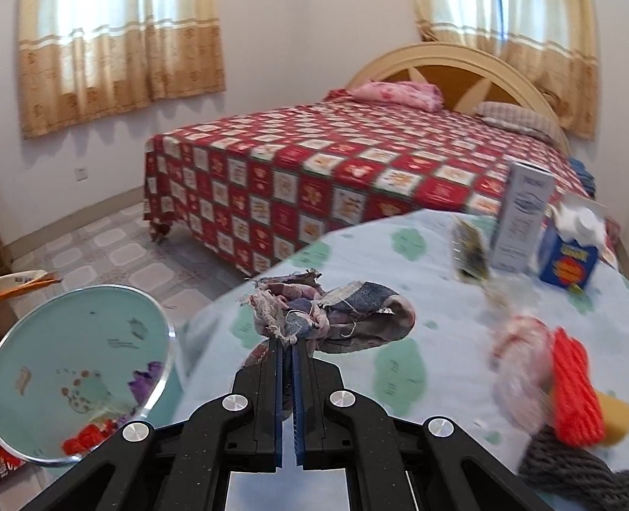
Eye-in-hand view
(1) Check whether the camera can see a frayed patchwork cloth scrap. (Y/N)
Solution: Y
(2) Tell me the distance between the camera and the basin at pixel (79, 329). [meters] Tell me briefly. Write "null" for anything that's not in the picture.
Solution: Maybe 0.307m.
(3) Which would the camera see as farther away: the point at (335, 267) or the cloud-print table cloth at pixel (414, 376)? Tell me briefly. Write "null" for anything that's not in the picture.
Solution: It's the point at (335, 267).
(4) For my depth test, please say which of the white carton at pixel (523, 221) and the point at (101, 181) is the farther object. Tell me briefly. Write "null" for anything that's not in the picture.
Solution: The more distant is the point at (101, 181).
